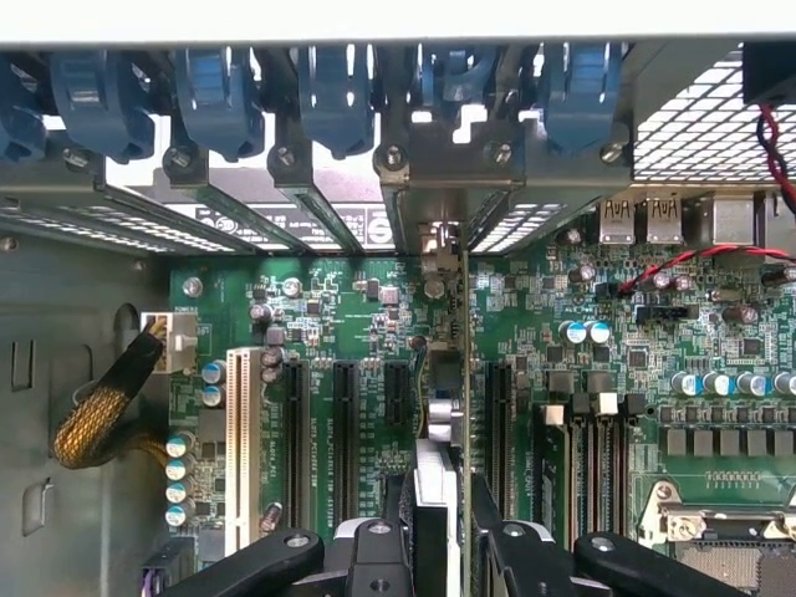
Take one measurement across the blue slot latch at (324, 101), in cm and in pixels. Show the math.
Real size ≈ 1.2 cm
Edges: (299, 104), (370, 98)
Apparent size = sqrt((370 - 299)^2 + (104 - 98)^2) = 71 px
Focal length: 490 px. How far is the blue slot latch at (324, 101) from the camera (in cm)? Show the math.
Depth = focal length * real size / apparent size = 490 * 1.2 / 71 = 8.3 cm
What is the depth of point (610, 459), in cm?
19.5
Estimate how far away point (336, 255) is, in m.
0.203
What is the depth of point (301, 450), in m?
0.195
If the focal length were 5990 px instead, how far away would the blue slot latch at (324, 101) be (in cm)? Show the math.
Depth = focal length * real size / apparent size = 5990 * 1.2 / 71 = 101.2 cm
